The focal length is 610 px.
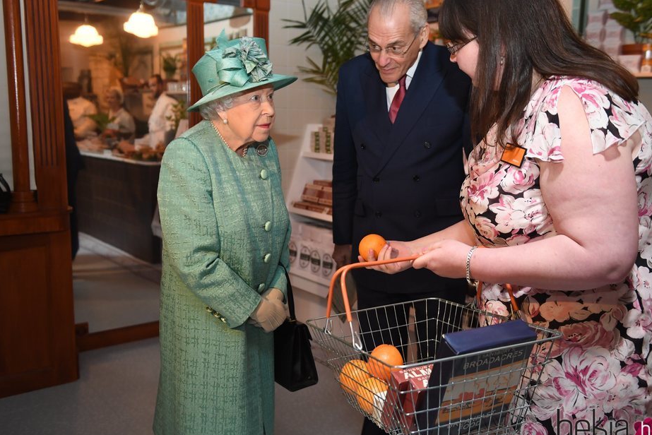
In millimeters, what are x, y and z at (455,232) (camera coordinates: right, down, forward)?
(353, 42, 1675)

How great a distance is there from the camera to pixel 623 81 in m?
1.25

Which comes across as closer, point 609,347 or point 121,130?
point 609,347

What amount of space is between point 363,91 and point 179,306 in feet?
3.86

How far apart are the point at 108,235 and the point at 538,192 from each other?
3367 millimetres

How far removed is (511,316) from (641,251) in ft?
1.04

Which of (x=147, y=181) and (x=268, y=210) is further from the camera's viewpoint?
(x=147, y=181)

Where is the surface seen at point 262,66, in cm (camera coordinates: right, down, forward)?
(-21, -49, 199)

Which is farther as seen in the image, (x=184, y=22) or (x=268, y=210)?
(x=184, y=22)

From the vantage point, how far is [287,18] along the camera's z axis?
4.53 meters

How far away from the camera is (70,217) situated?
153 inches

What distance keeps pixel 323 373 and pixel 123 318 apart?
4.74 ft

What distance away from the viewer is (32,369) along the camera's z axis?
348 cm

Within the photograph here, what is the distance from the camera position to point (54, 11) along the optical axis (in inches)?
132

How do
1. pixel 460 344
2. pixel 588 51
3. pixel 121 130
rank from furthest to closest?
1. pixel 121 130
2. pixel 588 51
3. pixel 460 344

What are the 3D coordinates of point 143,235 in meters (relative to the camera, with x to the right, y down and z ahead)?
(-1.25, 0.12, 4.21)

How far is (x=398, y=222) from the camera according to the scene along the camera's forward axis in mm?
2485

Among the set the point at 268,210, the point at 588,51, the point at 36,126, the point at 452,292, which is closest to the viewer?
the point at 588,51

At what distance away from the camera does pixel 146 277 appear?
426cm

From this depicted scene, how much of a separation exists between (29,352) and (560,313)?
10.1 ft

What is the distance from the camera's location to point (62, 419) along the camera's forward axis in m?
3.15

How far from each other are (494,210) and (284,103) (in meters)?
3.44

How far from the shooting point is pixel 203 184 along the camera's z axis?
187cm
